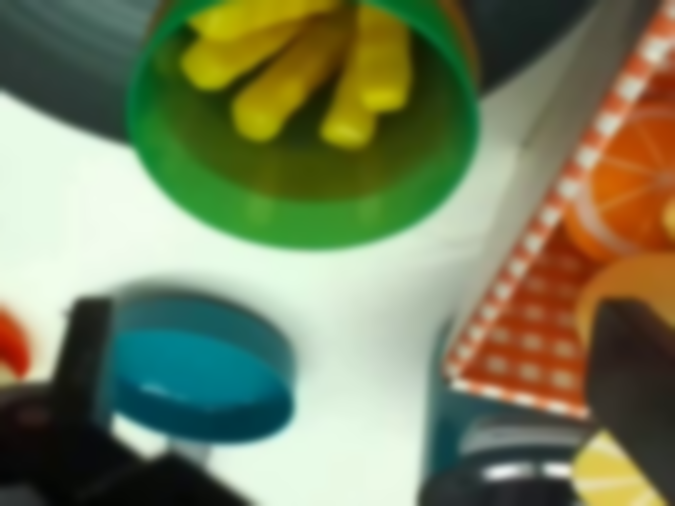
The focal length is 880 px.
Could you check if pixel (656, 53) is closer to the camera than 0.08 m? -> no
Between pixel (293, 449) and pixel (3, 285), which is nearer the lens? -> pixel (3, 285)
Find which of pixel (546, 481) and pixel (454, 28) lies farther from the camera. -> pixel (546, 481)
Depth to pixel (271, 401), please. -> 0.483 m
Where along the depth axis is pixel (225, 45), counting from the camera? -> 0.217 m
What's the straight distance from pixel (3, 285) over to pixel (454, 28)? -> 0.342 m
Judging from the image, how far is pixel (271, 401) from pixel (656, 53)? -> 0.327 m
